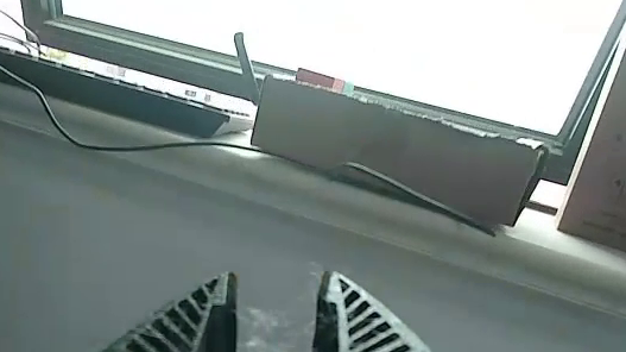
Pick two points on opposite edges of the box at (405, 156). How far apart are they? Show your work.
True size ≈ 18.2 cm
Edge pixels: (257, 117), (531, 189)
Apparent size = sqrt((531 - 257)^2 + (189 - 117)^2) = 283 px
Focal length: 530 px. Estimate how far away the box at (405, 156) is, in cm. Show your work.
Depth = focal length * true size / apparent size = 530 * 18.2 / 283 = 34.1 cm
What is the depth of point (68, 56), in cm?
85.0
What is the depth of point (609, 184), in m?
0.38
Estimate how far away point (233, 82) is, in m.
0.78
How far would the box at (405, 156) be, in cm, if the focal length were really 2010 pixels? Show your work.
Depth = focal length * true size / apparent size = 2010 * 18.2 / 283 = 129.3 cm
